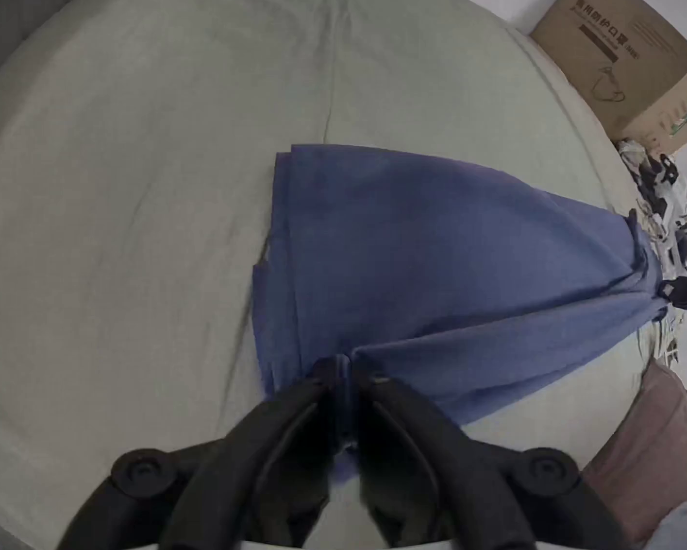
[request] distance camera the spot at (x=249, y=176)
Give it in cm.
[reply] It's about 15.5 centimeters away.
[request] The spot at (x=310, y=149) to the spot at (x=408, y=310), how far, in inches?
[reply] 4.7 inches
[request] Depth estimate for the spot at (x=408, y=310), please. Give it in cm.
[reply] Somewhere near 16.5 centimeters.
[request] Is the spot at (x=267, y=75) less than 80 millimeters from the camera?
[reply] no
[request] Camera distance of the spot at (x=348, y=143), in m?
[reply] It's roughly 0.180 meters from the lens.
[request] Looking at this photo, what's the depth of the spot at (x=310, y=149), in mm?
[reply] Close to 168 millimeters.
